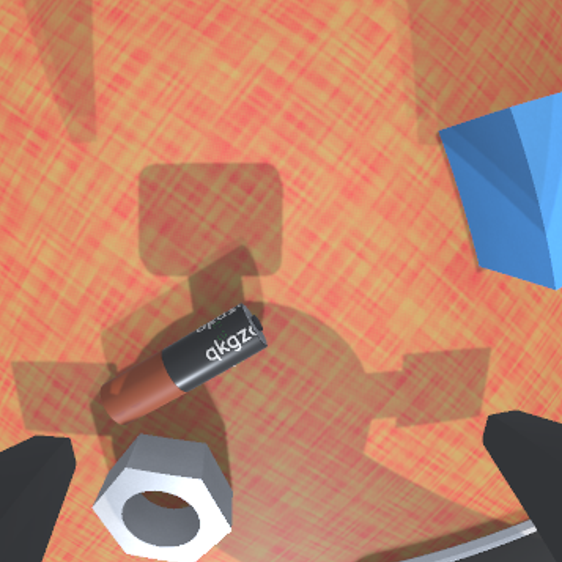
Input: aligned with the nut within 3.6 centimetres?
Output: No
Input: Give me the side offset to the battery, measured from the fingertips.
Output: 2.5 centimetres left
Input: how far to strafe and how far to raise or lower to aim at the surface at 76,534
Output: 7.5 centimetres left, 8.1 centimetres down
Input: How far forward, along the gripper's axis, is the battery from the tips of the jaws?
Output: About 3.6 centimetres
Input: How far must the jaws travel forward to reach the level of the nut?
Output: About 3.8 centimetres
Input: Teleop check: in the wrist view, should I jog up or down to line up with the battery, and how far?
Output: 0.3 centimetres up
